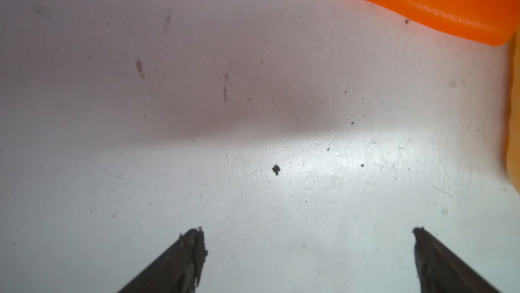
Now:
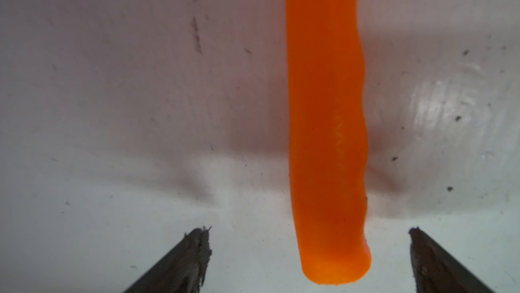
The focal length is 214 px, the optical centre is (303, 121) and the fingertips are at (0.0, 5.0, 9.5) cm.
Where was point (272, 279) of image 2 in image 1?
[263, 271]
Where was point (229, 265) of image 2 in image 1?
[230, 260]
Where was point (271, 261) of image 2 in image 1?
[261, 249]
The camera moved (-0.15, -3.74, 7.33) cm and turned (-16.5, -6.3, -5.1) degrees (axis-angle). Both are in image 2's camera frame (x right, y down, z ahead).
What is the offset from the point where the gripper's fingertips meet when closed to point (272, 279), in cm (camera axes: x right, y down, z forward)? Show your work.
In image 1: (263, 271)
Lens distortion: small
Without the rotation = (263, 271) rotated by (16.5, 6.3, 5.1) degrees = (282, 189)
Parallax in y = 189 − 279 = -90 px
Pixels from centre = 189 − 121 = 68 px
Depth = (focal length × move down − pixels from centre × move ahead) / parallax = (214 × (-3.74) − 68 × 7.33) / (-90) = (-800.36 − 498.44) / (-90) = -1298.8 / (-90) = 14.4 cm
Right of the camera ≈ -2.1 cm
Down from the camera ≈ 10.0 cm
Offset = (right, down, depth) − fingertips = (-2.1, 10.0, 14.4) − (0.0, 5.0, 9.5) = (-2.1, 5.0, 4.9) cm
If I closed now, would that point be between the fingertips? no
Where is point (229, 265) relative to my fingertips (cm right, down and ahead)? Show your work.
In image 1: (230, 260)
Lens distortion: small
Without the rotation = (230, 260) rotated by (16.5, 6.3, 5.1) degrees = (255, 177)
Parallax in y = 177 − 265 = -88 px
Pixels from centre = 177 − 121 = 56 px
Depth = (focal length × move down − pixels from centre × move ahead) / parallax = (214 × (-3.74) − 56 × 7.33) / (-88) = (-800.36 − 410.48) / (-88) = -1210.84 / (-88) = 13.8 cm
Right of the camera ≈ -4.8 cm
Down from the camera ≈ 8.7 cm
Offset = (right, down, depth) − fingertips = (-4.8, 8.7, 13.8) − (0.0, 5.0, 9.5) = (-4.8, 3.7, 4.3) cm
If I closed now, would that point be between the fingertips? no
